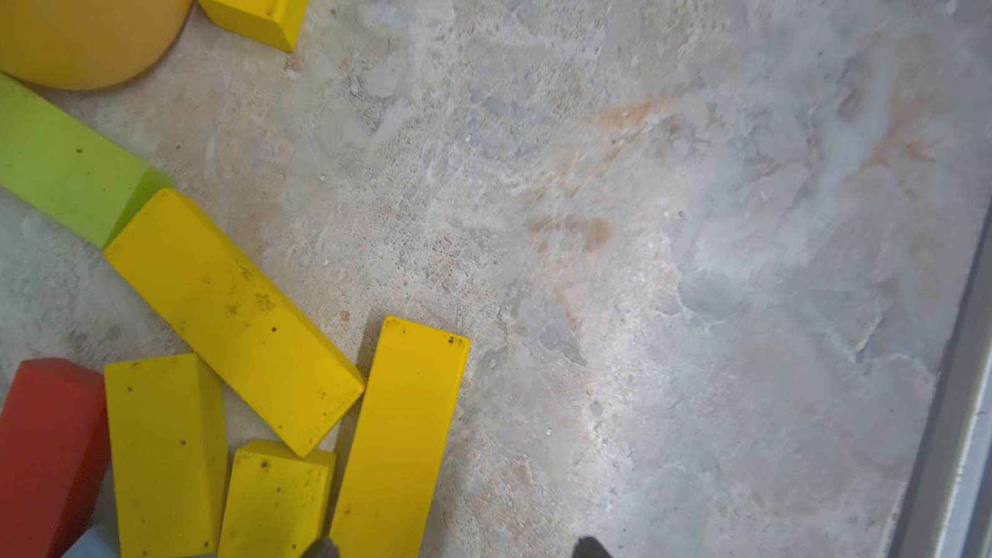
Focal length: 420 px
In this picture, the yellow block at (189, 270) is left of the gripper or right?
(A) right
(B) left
B
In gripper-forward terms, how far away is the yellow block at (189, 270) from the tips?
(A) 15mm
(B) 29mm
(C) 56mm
C
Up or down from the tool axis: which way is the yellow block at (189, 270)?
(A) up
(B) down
A
